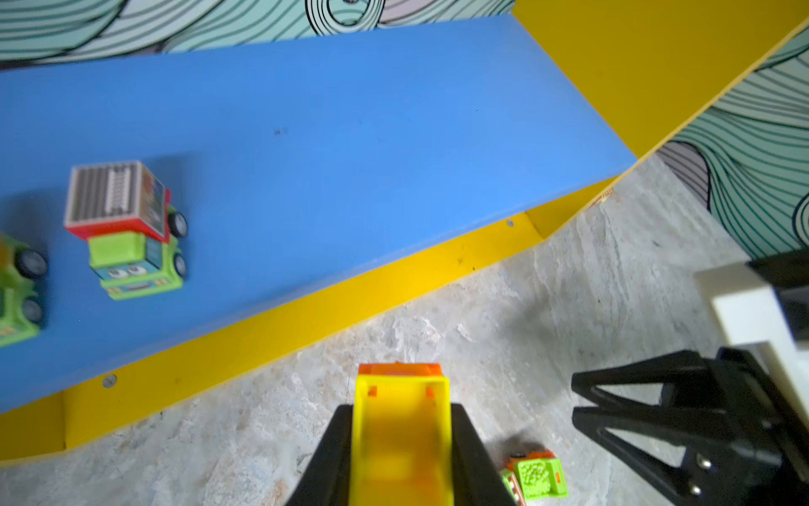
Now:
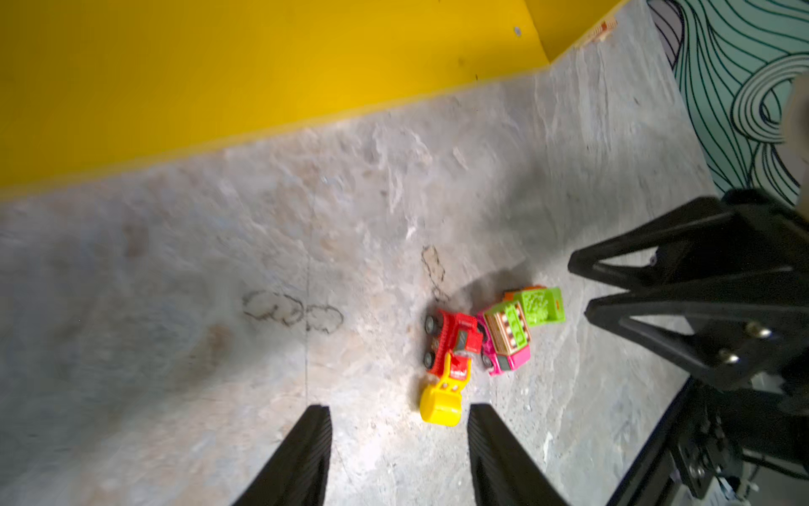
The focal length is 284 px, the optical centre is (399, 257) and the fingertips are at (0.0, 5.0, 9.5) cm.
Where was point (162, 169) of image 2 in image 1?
[262, 370]
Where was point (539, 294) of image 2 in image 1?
[539, 465]
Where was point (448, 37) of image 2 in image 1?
[450, 245]
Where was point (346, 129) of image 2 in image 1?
[374, 324]
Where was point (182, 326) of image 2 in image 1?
[260, 480]
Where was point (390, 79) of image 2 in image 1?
[405, 285]
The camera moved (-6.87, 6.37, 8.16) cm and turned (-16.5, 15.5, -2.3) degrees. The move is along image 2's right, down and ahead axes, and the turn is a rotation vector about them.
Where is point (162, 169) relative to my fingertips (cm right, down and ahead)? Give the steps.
Match in image 1: (262, 370)
Lens distortion: small, but non-square pixels can throw off triangulation
Depth by eye ≈ 15.4 cm
Right of the camera ≈ -12.9 cm
Down from the camera ≈ -4.5 cm
Offset = (right, down, depth) - fingertips = (-12.9, -4.5, 15.4) - (0.0, 5.0, 9.5) = (-12.9, -9.5, 5.9) cm
Between the fingers? no
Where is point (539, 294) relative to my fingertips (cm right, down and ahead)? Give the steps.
Match in image 1: (539, 465)
Lens distortion: small
Corrected for the turn = (539, 465) rotated by (16.5, -15.5, 2.3) degrees = (435, 351)
Shift in x = 435 - 539 = -104 px
Pixels from centre = 435 - 399 = 36 px
Depth = (focal length · move right - pixels from centre · move ahead) / shift = (284 · (-6.87) - 36 · 8.16) / (-104) = (-1951.08 - 293.76) / (-104) = -2244.84 / (-104) = 21.6 cm
Right of the camera ≈ 10.7 cm
Down from the camera ≈ 2.6 cm
Offset = (right, down, depth) - fingertips = (10.7, 2.6, 21.6) - (0.0, 5.0, 9.5) = (10.7, -2.4, 12.1) cm
Between the fingers? no
